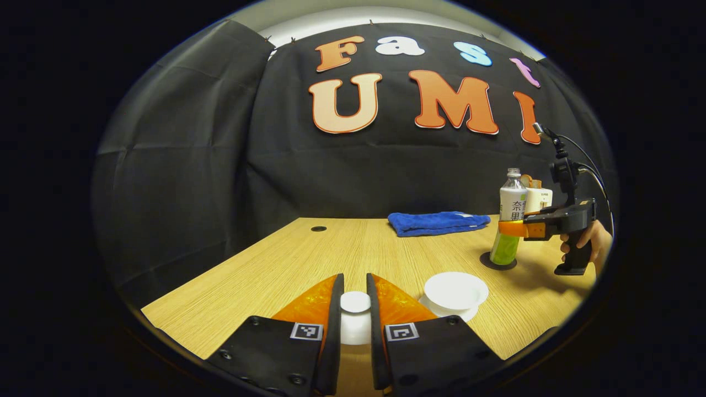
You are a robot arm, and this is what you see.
Is point x=330, y=80 or is point x=260, y=313 the farther one from the camera? Reply in plain English.
Point x=330, y=80 sits farther back.

Is the white teacup lid located at x=355, y=309 or is point x=337, y=186 the farther one from the camera? Reply in plain English.
Point x=337, y=186 sits farther back.

Is point x=283, y=285 or is point x=426, y=272 the farther one from the camera? Reply in plain English.
Point x=426, y=272 sits farther back.

What depth does the camera see point x=374, y=131 at? Reply in plain English.
About 66.0 centimetres from the camera.

So how far away from us is point x=443, y=205 in this picture? Reply in plain English.
Approximately 67.2 centimetres.

